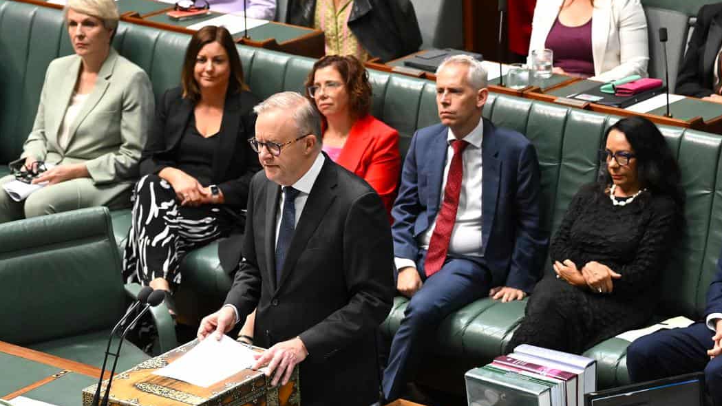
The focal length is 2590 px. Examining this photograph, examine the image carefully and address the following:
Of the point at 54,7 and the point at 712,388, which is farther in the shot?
the point at 54,7

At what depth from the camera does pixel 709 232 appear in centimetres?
878

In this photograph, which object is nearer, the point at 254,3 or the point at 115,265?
the point at 115,265

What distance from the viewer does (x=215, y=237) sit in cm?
1018

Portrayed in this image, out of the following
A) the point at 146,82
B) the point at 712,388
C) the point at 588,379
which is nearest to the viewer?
the point at 588,379

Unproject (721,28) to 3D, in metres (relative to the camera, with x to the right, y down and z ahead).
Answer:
(1.48, -0.72, 10.66)

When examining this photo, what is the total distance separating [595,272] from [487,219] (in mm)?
724

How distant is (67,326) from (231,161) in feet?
6.36

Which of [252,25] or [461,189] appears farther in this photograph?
[252,25]

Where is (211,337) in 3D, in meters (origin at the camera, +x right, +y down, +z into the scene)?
(-0.37, 0.33, 6.35)

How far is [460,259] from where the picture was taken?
365 inches

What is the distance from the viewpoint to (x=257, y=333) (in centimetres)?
708

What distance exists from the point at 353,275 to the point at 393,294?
15cm

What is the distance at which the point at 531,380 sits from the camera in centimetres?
584

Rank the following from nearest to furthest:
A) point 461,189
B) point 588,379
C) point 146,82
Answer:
point 588,379
point 461,189
point 146,82

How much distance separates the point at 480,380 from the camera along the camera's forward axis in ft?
19.4

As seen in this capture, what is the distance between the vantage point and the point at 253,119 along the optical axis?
10.3 meters

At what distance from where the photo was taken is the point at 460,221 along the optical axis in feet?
30.6

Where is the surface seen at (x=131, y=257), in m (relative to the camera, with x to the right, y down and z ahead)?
(-0.90, 0.21, 10.07)

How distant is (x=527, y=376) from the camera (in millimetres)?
5889

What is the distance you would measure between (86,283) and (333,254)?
193 centimetres

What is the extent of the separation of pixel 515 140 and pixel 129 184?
229 centimetres

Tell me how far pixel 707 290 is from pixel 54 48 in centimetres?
415
